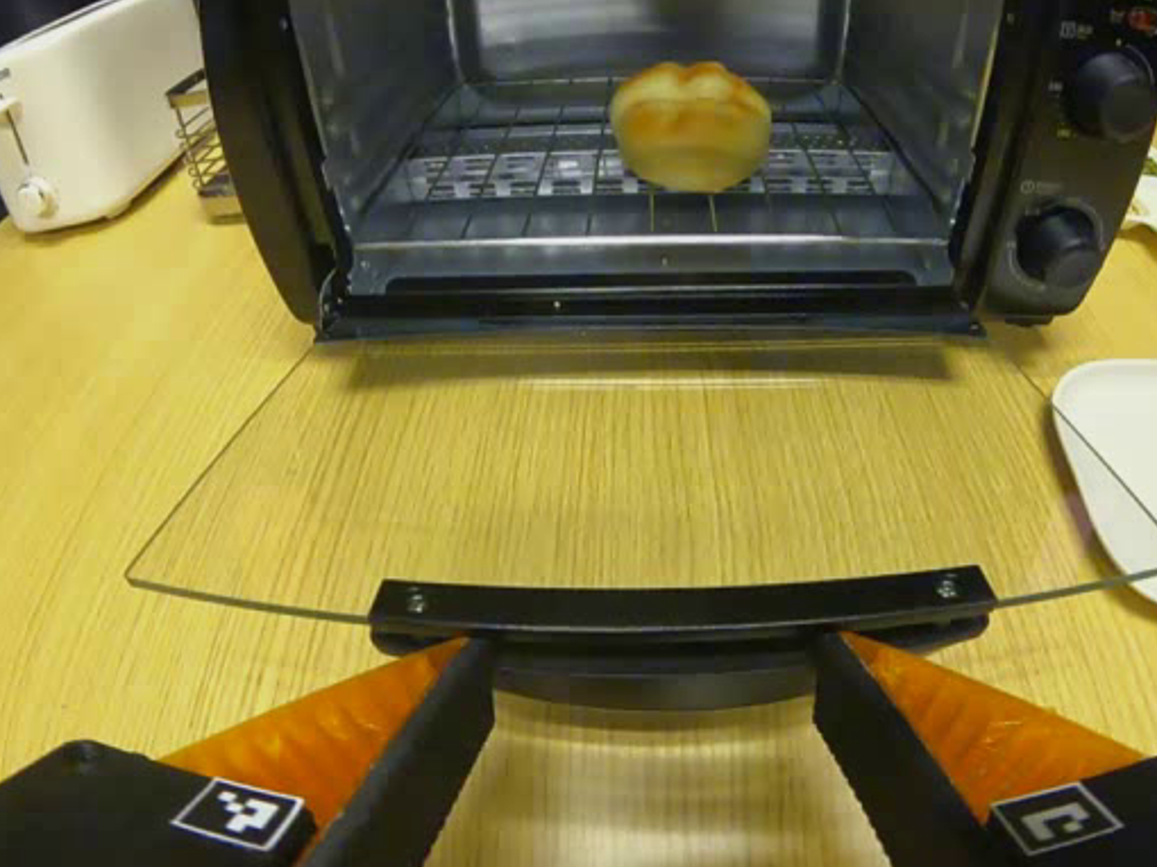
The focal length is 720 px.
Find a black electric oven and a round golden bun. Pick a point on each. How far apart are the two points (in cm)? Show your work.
Black electric oven: pixel (944, 41), depth ≈ 24.4 cm
Round golden bun: pixel (683, 110), depth ≈ 26.7 cm
Gap across the image ≈ 10.5 cm
Depth gap = 26.7 − 24.4 = 2.3 cm
Total distance = √(gap across the image² + depth gap²) = √(10.5² + 2.3²) = 10.7 cm
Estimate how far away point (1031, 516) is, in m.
0.22
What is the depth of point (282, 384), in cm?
27.0
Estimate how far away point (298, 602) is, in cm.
19.2
